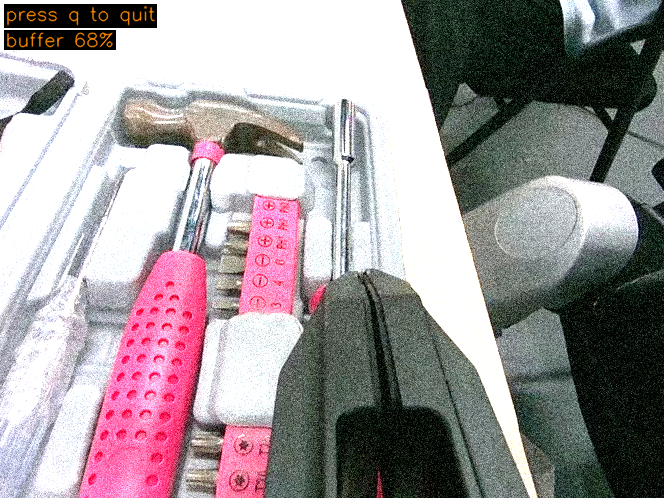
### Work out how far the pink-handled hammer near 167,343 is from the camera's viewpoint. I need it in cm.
11.2

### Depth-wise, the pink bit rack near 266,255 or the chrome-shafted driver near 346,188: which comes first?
pink bit rack

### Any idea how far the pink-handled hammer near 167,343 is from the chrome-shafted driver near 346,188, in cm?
8.3

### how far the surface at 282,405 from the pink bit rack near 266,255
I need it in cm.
7.6

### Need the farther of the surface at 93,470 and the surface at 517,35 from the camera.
surface at 517,35

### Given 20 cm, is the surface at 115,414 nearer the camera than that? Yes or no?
yes

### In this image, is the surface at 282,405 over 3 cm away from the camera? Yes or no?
yes

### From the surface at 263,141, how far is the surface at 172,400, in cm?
10.8

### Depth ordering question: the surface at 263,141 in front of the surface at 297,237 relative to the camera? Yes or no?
no

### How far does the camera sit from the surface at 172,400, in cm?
10.6

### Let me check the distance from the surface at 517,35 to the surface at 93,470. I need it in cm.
88.3

